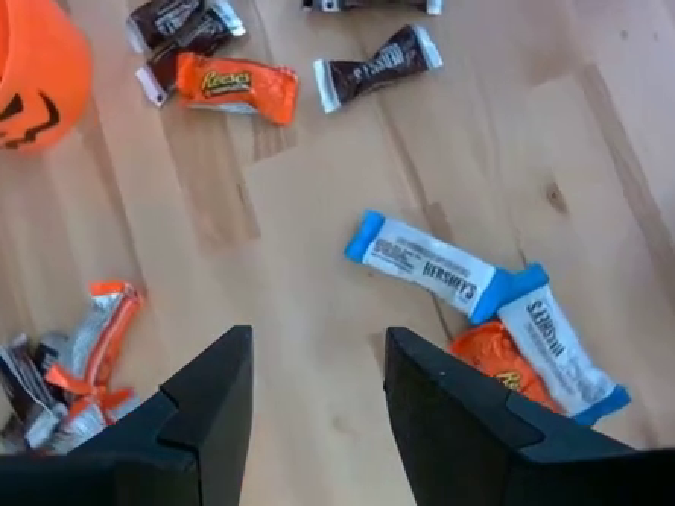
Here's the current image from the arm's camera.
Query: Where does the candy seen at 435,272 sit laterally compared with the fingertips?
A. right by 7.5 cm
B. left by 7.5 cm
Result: A.
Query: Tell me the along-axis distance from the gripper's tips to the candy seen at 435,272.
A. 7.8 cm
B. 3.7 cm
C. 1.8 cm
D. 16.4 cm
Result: D.
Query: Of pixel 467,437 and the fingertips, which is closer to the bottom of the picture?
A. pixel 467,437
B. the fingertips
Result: A.
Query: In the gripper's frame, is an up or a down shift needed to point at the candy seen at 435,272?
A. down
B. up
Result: A.
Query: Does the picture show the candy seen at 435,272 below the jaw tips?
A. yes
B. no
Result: B.
